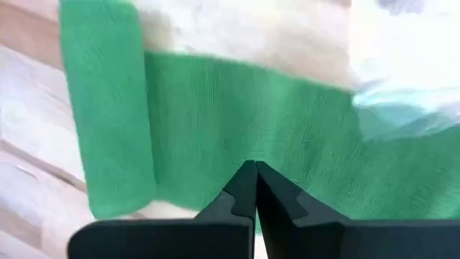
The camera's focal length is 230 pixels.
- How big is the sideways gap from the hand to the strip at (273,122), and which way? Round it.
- 0.01 metres to the right
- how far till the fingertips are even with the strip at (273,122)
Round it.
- ~0.02 metres
